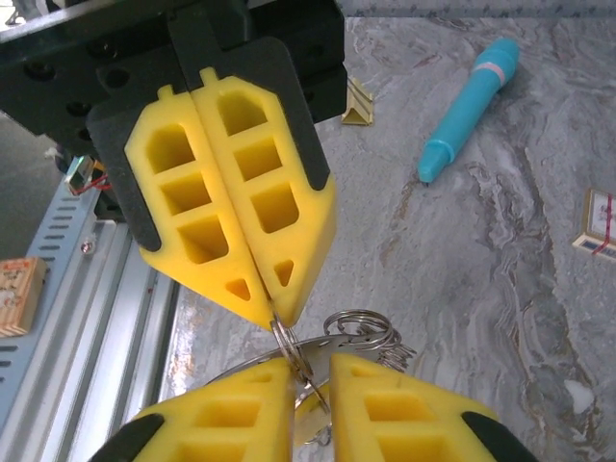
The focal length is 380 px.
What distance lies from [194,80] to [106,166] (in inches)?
1.17

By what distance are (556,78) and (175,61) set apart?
53.1 cm

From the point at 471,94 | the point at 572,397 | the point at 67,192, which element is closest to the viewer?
the point at 572,397

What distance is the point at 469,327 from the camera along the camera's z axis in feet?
0.944

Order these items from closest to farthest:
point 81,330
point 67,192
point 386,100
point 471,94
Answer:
point 81,330 < point 67,192 < point 471,94 < point 386,100

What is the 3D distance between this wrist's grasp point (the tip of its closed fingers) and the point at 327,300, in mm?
208

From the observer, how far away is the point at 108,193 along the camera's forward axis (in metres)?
0.348

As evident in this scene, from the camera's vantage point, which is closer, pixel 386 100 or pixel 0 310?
pixel 0 310

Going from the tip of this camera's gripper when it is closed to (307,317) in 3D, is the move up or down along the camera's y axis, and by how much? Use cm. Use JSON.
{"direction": "down", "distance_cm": 3.1}

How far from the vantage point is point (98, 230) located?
1.100 ft

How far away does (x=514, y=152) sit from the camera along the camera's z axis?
0.395 meters

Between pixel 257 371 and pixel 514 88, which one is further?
pixel 514 88

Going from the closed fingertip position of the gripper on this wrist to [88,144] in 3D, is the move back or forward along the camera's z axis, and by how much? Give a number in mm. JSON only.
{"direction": "forward", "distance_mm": 28}

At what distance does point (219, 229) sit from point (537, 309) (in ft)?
0.962

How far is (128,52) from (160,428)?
0.090 metres

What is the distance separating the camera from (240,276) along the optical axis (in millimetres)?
91

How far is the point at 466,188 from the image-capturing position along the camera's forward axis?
36.6 centimetres

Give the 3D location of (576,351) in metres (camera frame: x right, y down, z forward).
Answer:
(0.199, 0.090, 0.277)

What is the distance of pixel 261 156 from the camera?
9.3cm

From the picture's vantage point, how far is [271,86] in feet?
0.301

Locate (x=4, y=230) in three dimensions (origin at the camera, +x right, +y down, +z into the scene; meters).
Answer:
(-0.275, -0.001, 0.336)

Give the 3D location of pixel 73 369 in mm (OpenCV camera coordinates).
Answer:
(-171, 100, 269)

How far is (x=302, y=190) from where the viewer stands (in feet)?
0.300

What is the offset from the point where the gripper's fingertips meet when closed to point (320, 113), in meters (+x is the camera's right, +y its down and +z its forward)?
(0.003, -0.082, 0.054)

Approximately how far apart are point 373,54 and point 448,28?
13.3 cm

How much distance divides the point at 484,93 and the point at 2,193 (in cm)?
50.0

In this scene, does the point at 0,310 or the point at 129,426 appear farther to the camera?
the point at 0,310
